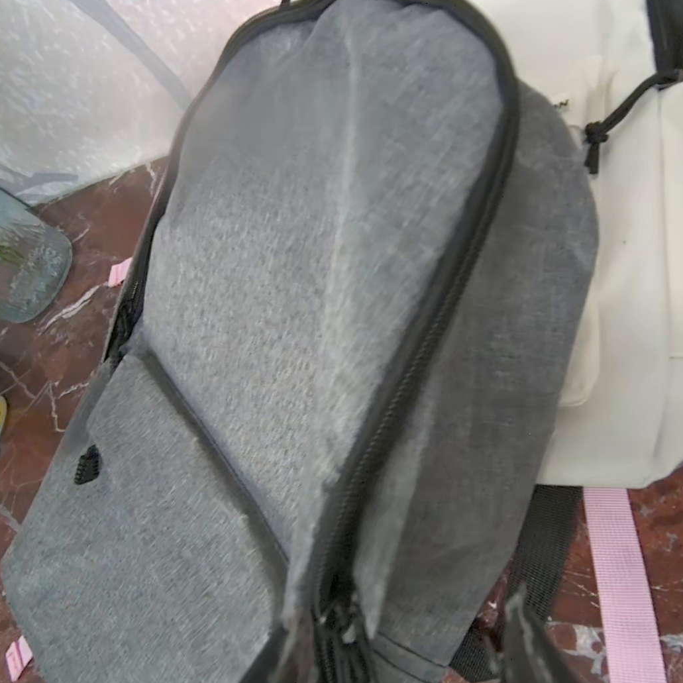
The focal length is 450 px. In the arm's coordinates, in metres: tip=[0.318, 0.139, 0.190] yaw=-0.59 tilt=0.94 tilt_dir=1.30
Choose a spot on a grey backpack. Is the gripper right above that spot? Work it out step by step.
Grey backpack: pixel (271, 528)
Where the gripper would land: (479, 609)
Offset right in the picture ≈ -0.087 m
Offset up in the picture ≈ 0.026 m
Picture right, in the arm's axes = (cos(yaw), sin(yaw)) = (cos(-0.59), sin(-0.59)) = (0.831, -0.556)
Picture up, in the arm's axes = (-sin(yaw), cos(yaw)) = (0.556, 0.831)
Move = offset right · picture right + offset up · picture up = -0.087 · (0.831, -0.556) + 0.026 · (0.556, 0.831) = (-0.058, 0.070) m
Goal = tip + move = (0.318, 0.139) + (-0.058, 0.070) = (0.260, 0.209) m
Distance to move = √((-0.058)² + 0.070²) = 0.091 m
Lined up (within 0.02 m)? 0.091 ≥ 0.02, so no
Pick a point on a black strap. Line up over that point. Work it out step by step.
Black strap: pixel (546, 536)
Where the gripper would land: (479, 609)
Offset right in the picture ≈ 0.011 m
Offset up in the picture ≈ 0.029 m
Picture right, in the arm's axes = (cos(yaw), sin(yaw)) = (cos(-0.59), sin(-0.59)) = (0.831, -0.556)
Picture up, in the arm's axes = (-sin(yaw), cos(yaw)) = (0.556, 0.831)
Move = offset right · picture right + offset up · picture up = 0.011 · (0.831, -0.556) + 0.029 · (0.556, 0.831) = (0.025, 0.018) m
Goal = tip + move = (0.318, 0.139) + (0.025, 0.018) = (0.343, 0.157) m
Distance to move = √(0.025² + 0.018²) = 0.031 m
Lined up before the move (within 0.02 m)? 0.031 ≥ 0.02, so no
